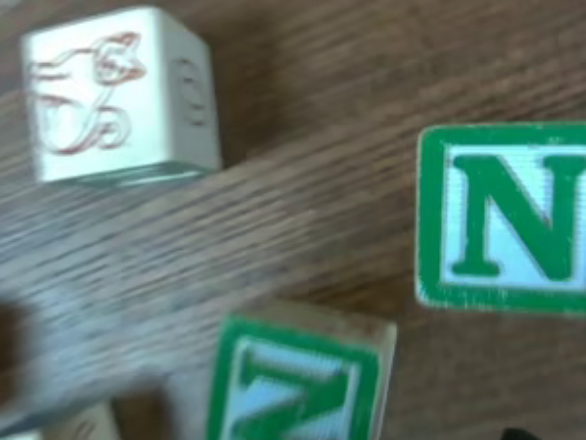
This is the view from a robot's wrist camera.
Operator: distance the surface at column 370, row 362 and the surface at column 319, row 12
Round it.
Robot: 8 cm.
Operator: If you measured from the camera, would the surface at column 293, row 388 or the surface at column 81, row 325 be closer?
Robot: The surface at column 293, row 388.
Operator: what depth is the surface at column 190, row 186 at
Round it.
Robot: 15 cm.
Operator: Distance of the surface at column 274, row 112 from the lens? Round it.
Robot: 15 cm.
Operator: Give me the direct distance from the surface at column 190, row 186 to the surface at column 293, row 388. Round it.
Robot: 6 cm.
